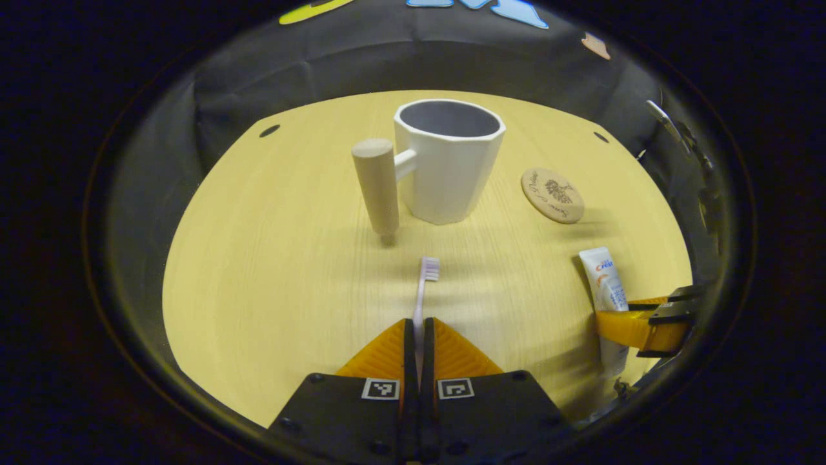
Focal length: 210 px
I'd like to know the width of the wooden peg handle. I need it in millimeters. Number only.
22
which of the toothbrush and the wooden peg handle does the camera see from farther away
toothbrush
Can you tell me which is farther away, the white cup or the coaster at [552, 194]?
coaster
